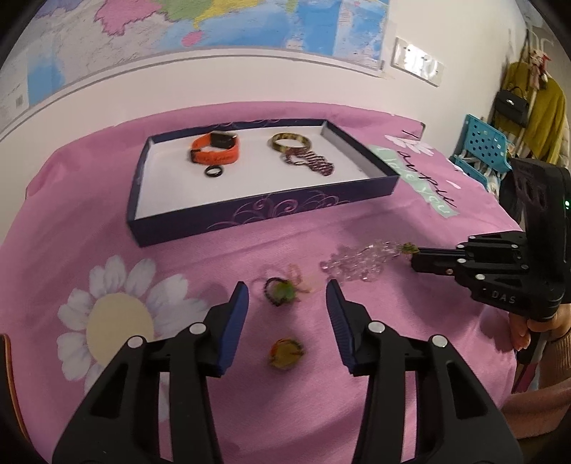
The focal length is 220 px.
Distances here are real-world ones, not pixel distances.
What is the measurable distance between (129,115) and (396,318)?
48.1 centimetres

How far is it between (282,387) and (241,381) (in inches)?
0.99

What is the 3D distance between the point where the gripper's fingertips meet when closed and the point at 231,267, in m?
0.056

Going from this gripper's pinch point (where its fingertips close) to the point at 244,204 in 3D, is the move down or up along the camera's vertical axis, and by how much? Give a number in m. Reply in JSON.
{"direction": "up", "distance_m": 0.056}

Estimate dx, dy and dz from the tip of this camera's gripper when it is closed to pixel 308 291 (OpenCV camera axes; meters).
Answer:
(0.016, 0.010, 0.029)

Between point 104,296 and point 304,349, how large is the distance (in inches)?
6.24

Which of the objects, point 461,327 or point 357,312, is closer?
point 357,312

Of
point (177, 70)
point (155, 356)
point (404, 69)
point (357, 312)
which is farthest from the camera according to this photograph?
point (404, 69)

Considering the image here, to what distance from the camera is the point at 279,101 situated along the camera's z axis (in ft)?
1.265

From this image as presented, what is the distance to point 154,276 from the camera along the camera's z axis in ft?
0.485

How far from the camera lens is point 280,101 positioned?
387 mm

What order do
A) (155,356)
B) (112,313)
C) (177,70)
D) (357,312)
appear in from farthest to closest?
(177,70) > (112,313) > (357,312) > (155,356)

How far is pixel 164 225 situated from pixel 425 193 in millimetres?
344

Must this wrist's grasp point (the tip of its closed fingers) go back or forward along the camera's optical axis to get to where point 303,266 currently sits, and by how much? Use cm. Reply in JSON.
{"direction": "forward", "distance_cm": 4.4}

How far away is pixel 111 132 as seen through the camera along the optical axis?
0.871 feet

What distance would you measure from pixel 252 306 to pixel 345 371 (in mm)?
78

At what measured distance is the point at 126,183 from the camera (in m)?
0.223

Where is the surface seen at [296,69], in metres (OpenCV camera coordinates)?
(0.018, -0.319, 0.351)

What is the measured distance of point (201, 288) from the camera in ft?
0.488

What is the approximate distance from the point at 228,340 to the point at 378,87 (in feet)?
1.969

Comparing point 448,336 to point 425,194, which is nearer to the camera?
point 448,336

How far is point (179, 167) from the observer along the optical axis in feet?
0.823

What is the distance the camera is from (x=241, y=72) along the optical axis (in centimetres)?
32.0

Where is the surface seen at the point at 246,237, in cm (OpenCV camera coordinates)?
(-3.6, 0.6, 18.9)

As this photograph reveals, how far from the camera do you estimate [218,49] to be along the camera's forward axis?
27.0 centimetres

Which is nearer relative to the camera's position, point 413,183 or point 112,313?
point 112,313

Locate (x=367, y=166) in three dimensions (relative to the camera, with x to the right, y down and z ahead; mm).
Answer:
(117, -94, 296)
